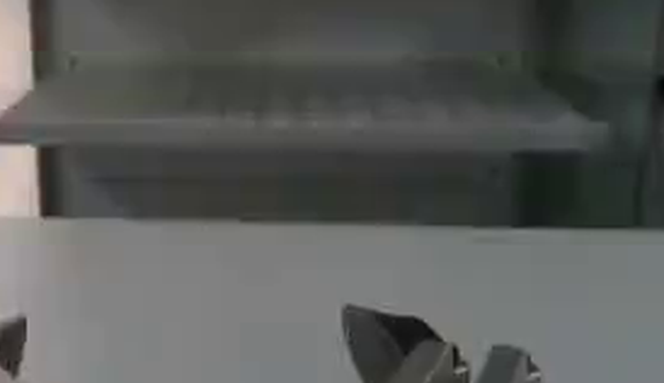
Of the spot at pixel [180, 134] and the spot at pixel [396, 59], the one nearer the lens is the spot at pixel [180, 134].
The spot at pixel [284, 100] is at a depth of 1.29 m.
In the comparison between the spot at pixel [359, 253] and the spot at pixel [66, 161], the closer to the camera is the spot at pixel [359, 253].
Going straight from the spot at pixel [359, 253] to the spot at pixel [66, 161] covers 1.08 m.
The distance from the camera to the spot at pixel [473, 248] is 0.62 m.
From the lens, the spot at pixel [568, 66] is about 1.47 m away.
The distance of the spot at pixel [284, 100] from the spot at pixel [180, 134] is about 0.21 m.
